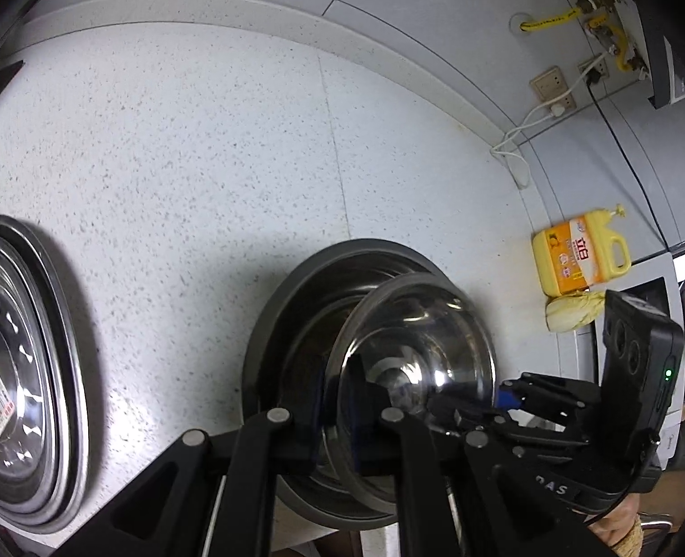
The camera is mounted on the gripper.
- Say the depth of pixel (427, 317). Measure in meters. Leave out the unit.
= 0.168
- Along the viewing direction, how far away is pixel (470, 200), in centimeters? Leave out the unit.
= 36.5
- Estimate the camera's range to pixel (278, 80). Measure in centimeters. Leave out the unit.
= 23.4
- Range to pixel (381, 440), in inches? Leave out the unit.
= 2.8
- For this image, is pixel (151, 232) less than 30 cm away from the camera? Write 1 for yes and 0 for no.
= 1
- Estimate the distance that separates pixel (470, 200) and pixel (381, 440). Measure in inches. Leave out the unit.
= 15.0
